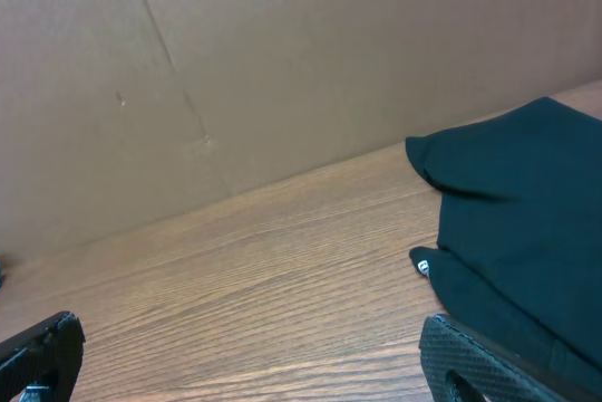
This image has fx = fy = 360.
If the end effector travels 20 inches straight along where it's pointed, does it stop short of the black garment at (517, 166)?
No
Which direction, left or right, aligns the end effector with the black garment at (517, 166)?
Right
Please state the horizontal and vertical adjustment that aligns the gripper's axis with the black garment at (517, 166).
Right: 11.6 inches, down: 2.4 inches
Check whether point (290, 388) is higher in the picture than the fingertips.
No
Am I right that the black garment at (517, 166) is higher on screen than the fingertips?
Yes
